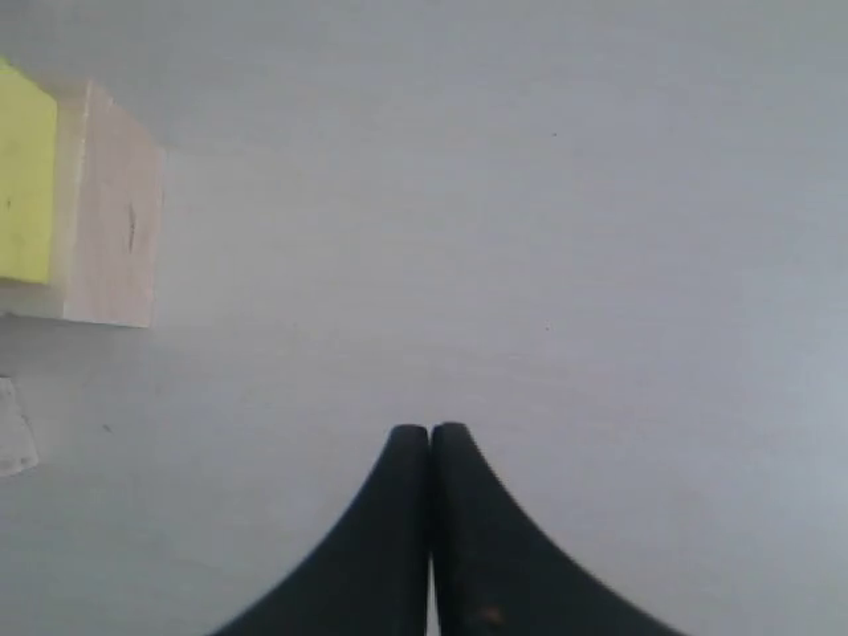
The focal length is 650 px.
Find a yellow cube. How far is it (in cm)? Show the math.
Location: (24, 174)
Edge pixels: (29, 80), (29, 282)
Apparent size = 282 - 80 = 202 px
True size ≈ 5.9 cm
Depth = focal length · true size / apparent size = 650 · 5.9 / 202 = 19.0 cm
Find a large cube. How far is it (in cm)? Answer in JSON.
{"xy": [113, 213], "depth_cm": 23.7}
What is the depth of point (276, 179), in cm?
29.4
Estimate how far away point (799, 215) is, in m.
0.314
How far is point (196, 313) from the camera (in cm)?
28.6
